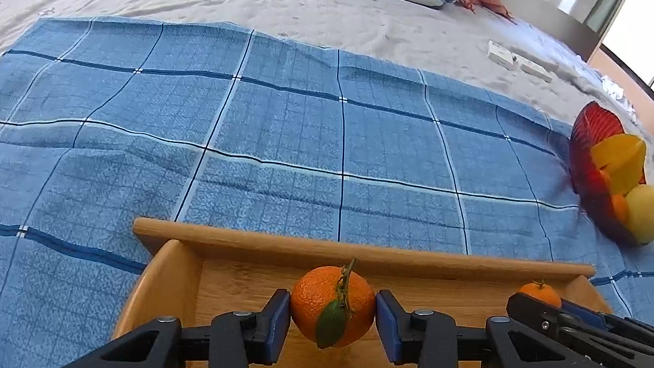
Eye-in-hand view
The physical width of the green leaf located at (332, 319) comes out to 0.011 meters.
Depth-wise, of the green leaf located at (332, 319) and the wooden tray located at (200, 273), the nearer is the green leaf.
